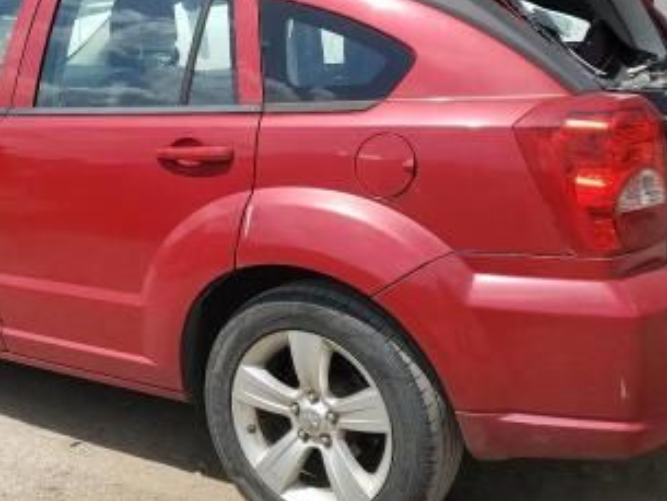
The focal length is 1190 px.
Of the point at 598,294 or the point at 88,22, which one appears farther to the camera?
the point at 88,22

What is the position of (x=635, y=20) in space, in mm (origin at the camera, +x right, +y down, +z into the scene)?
(1074, -821, 4359)

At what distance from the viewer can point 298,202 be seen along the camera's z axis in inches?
129

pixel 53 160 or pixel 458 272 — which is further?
pixel 53 160

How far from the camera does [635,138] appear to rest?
9.86ft

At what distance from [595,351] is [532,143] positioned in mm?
534

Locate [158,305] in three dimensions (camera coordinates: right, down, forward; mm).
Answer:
(-534, 167, 3617)

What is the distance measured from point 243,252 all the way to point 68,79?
965 millimetres

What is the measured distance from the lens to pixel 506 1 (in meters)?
3.34

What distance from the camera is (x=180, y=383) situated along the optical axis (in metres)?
3.73

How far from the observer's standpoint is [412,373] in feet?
10.6

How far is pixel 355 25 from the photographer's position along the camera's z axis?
3309mm

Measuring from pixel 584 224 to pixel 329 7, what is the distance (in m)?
0.96

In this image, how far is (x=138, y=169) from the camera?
11.8 ft

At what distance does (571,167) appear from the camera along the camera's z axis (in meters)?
2.97

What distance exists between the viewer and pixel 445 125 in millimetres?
3089

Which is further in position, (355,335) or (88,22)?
(88,22)

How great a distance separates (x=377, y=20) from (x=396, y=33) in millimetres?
77

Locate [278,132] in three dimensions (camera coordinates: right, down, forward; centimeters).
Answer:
(-15, -33, 333)

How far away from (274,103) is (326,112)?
19cm

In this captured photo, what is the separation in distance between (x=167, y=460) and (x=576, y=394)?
1.67 meters
